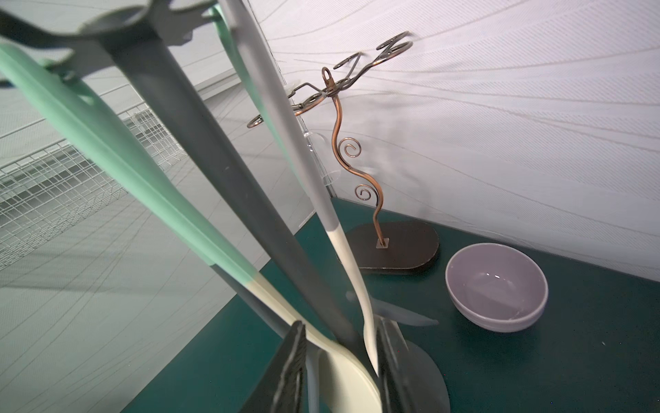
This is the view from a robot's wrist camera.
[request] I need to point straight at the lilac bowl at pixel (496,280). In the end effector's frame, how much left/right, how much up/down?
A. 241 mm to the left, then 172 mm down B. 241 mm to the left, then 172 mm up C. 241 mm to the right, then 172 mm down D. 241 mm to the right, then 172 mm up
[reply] C. 241 mm to the right, then 172 mm down
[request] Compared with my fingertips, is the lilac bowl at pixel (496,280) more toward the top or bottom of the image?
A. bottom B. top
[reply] B. top
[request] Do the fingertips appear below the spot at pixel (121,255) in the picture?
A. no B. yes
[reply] B. yes
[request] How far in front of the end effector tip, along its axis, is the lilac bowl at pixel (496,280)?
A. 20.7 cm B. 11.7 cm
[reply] A. 20.7 cm
